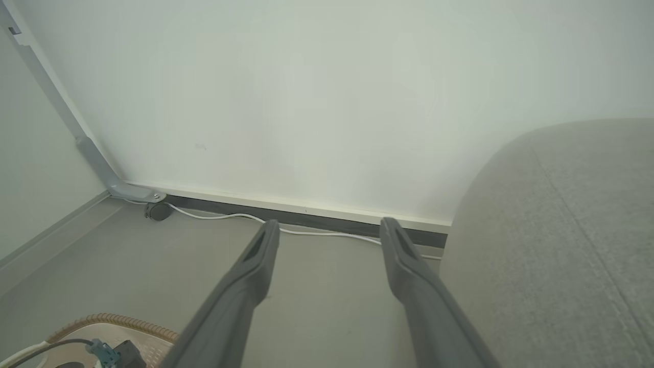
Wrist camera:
I'd like to know the distance between the dark skirting board located at column 307, row 218 and the point at column 79, row 100. Report lengths in m. Number only. 0.684
the dark skirting board located at column 307, row 218 vs the point at column 256, row 115, which is further away dark skirting board located at column 307, row 218
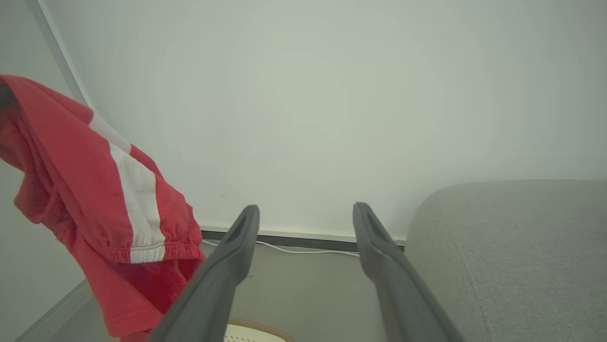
I'd like to know the distance between the point at column 165, row 223 and the hanging garment located at column 95, row 190. Report lengths in m. Number only. 0.058
the point at column 295, row 242 vs the hanging garment located at column 95, row 190, which is further away point at column 295, row 242
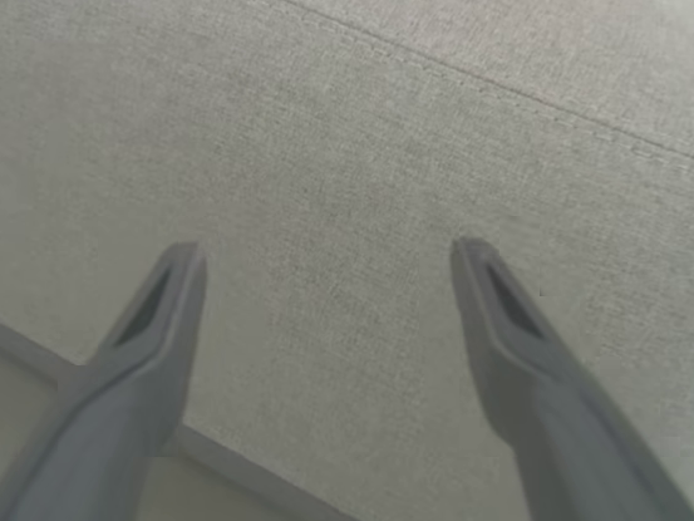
I'd like to know the distance between the point at column 316, row 471 and the point at column 272, row 234. Report lengths in m. Number only. 0.126
the point at column 316, row 471 vs the point at column 426, row 25, which is further away point at column 316, row 471
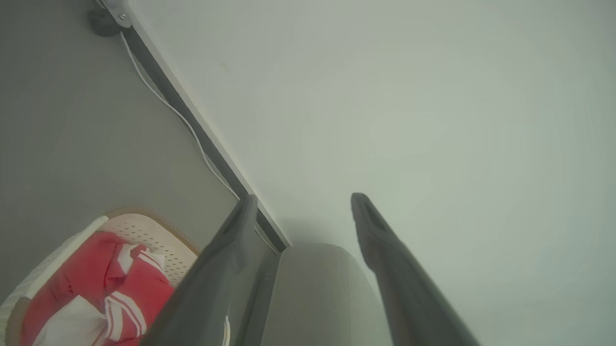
I'd like to know the distance between the clothing located at column 96, row 283 and the basket located at column 145, row 226. Report lengths in m. Number only. 0.101
the seat located at column 317, row 288 vs the basket located at column 145, row 226, which is further away seat
